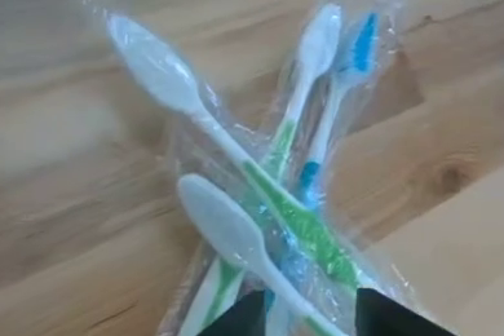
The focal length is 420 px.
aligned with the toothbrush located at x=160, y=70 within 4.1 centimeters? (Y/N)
N
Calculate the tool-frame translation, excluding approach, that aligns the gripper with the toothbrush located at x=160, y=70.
5 centimeters to the left; 6 centimeters up.
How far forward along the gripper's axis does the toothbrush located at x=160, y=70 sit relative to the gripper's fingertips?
About 5 centimeters.
